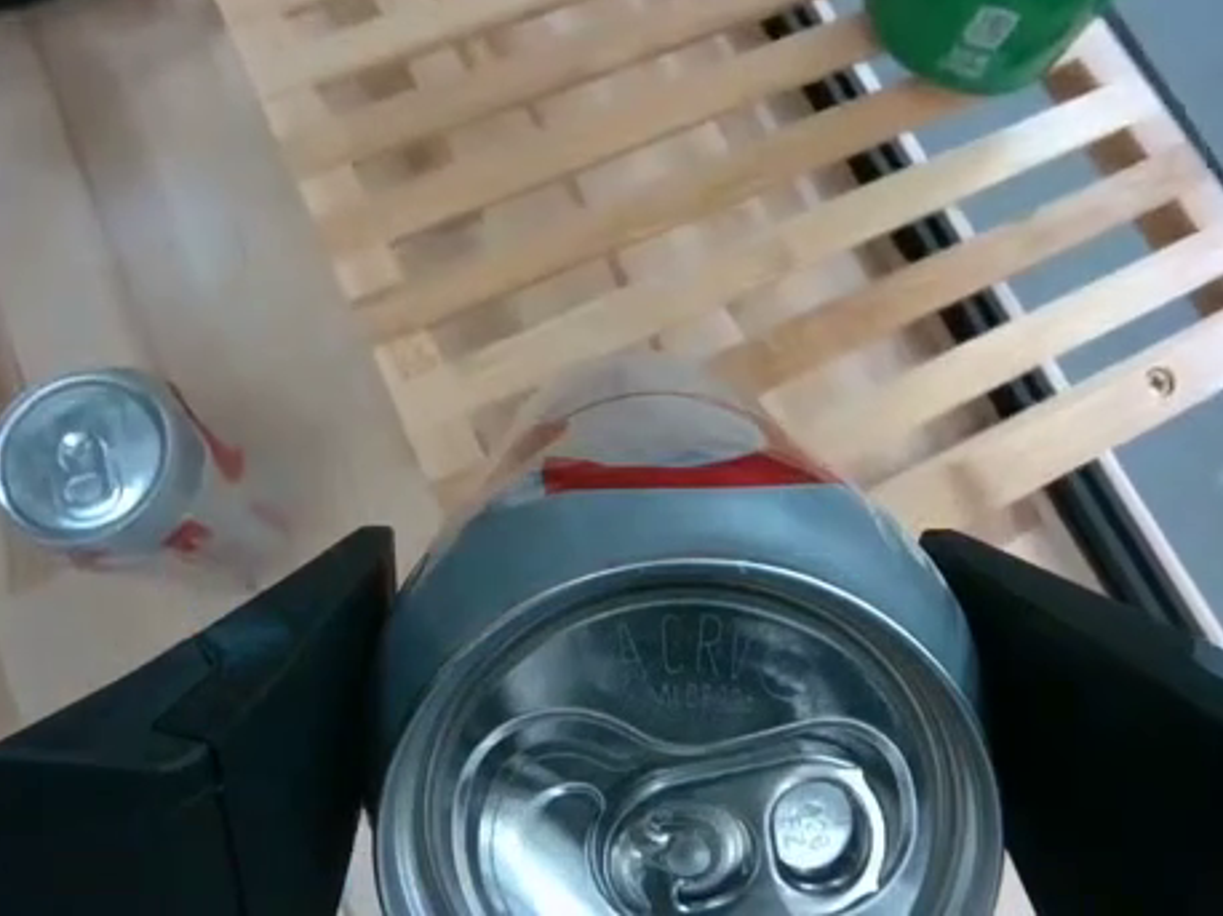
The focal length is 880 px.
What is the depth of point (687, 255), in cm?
24.4
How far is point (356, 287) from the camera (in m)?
0.233
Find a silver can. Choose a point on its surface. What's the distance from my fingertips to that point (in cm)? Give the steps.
Where the fingertips would meet: at (691, 577), depth: about 10.9 cm
Silver can: at (113, 474), depth: about 26.1 cm
Ahead = object depth - fingertip depth = 26.1 - 10.9 = 15.2 cm
Right of the fingertips: about -15.9 cm
Down from the fingertips: about -0.5 cm
Total distance = sqrt(ahead^2 + right^2 + down^2) = sqrt(15.2^2 + (-15.9)^2 + (-0.5)^2) = 22.0 cm
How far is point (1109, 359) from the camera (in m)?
0.251
